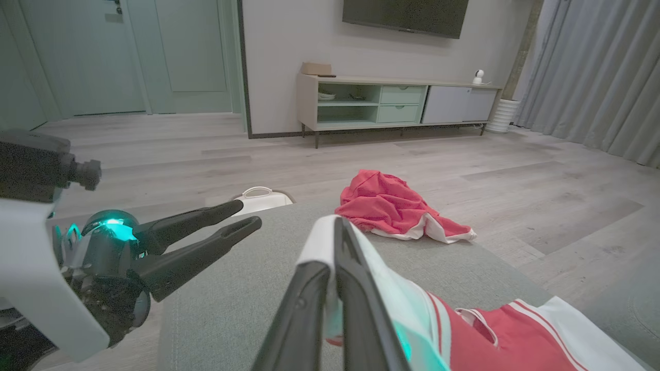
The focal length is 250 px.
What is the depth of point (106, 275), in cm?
13.8
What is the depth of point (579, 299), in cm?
81.1
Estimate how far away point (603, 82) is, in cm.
246.5
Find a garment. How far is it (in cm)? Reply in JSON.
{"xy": [388, 210], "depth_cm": 43.5}
